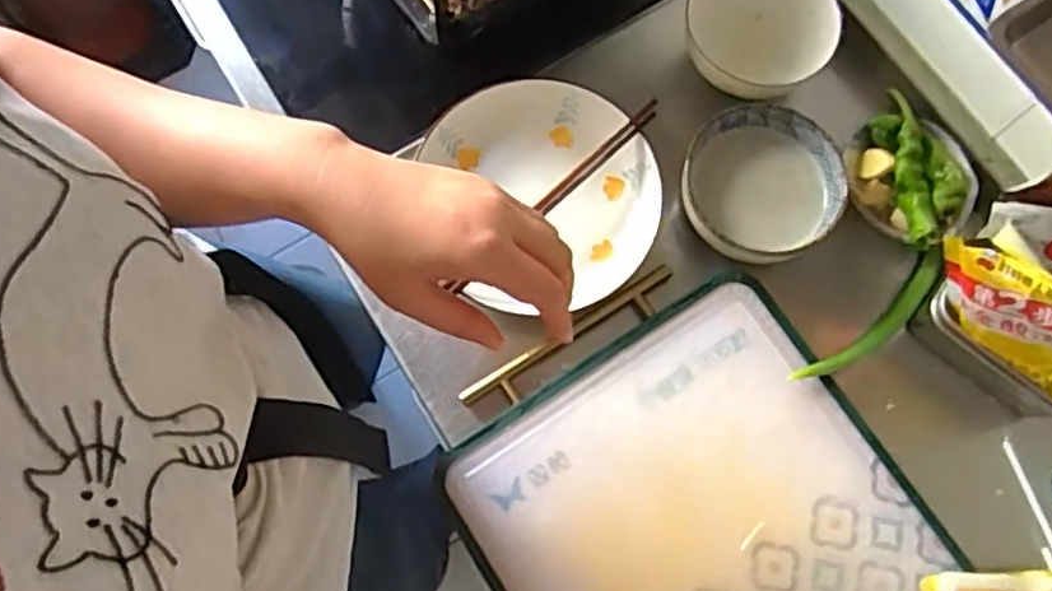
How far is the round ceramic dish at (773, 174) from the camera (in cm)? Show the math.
Edges: (680, 184), (847, 184)
Real size: about 13.4 cm
Size in the image = 847 - 680 = 167 px
Focal length: about 810 px
Depth = focal length * real size / size in the image = 810 * 13.4 / 167 = 65.0 cm
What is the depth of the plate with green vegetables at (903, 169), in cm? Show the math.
Edges: (854, 136), (964, 224)
Real size: about 11.5 cm
Size in the image = sqrt((964 - 854)^2 + (224 - 136)^2) = 141 px
Depth = focal length * real size / size in the image = 810 * 11.5 / 141 = 66.1 cm
